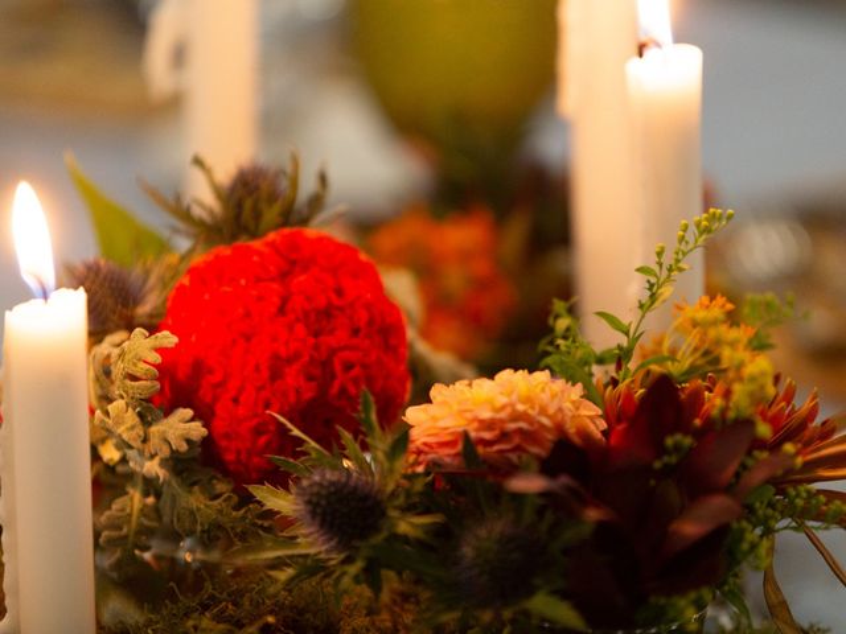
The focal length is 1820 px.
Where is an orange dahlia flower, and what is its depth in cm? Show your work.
Position in the image: (502, 420)
Edge pixels: (410, 433), (598, 410)
Size in the image = √((598 - 410)² + (433 - 410)²) = 189 px
True size ≈ 4.8 cm
Depth = focal length × true size / size in the image = 1820 × 4.8 / 189 = 46.2 cm
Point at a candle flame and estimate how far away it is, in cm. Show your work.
Position in the image: (32, 242)
Edge pixels: (21, 181), (42, 297)
Size in the image = √((42 - 21)² + (297 - 181)²) = 118 px
True size ≈ 3.3 cm
Depth = focal length × true size / size in the image = 1820 × 3.3 / 118 = 50.9 cm
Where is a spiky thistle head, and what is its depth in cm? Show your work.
Position in the image: (243, 205)
Edge pixels: (168, 213), (327, 190)
Size in the image = √((327 - 168)² + (213 - 190)²) = 161 px
True size ≈ 5.2 cm
Depth = focal length × true size / size in the image = 1820 × 5.2 / 161 = 58.8 cm
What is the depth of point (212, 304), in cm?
52.5
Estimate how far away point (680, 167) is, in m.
0.532
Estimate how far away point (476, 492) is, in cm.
45.7
